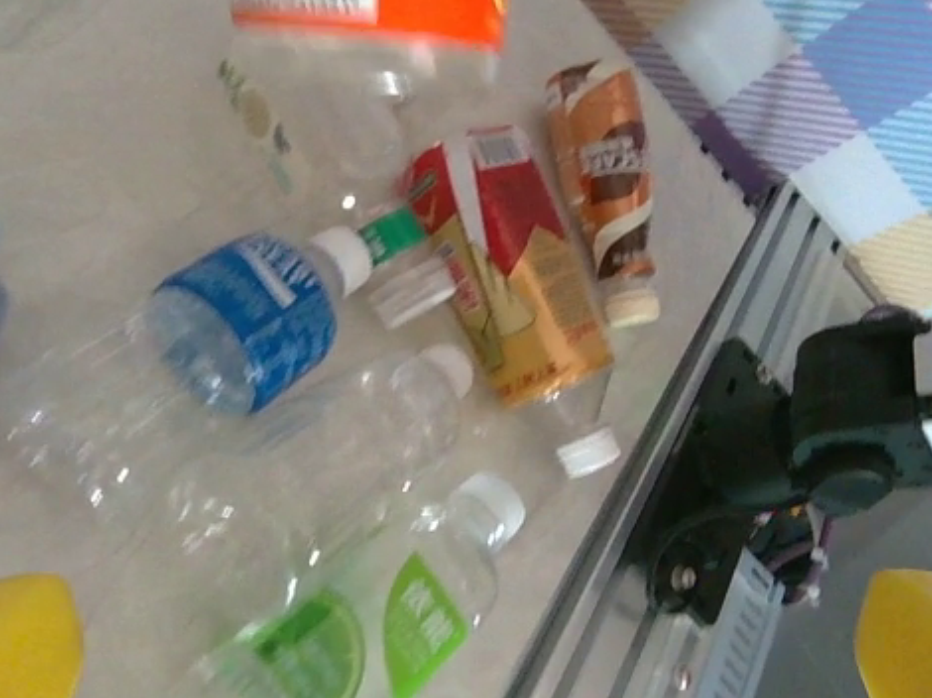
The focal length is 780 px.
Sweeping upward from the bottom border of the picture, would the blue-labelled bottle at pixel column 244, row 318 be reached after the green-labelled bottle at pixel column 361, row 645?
Yes
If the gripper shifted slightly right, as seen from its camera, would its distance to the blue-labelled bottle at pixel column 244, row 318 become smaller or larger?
Larger
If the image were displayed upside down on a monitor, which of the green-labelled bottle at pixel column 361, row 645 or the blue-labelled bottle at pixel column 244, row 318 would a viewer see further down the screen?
The blue-labelled bottle
